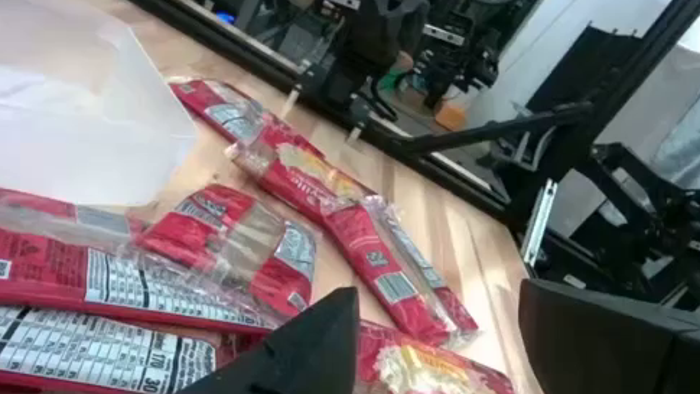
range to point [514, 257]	27.7 inches.
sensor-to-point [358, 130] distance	28.5 inches.
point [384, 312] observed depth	15.6 inches.
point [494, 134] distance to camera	28.6 inches.
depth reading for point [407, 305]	15.7 inches.
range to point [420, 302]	16.0 inches.
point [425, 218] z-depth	25.0 inches.
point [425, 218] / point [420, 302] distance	9.5 inches.
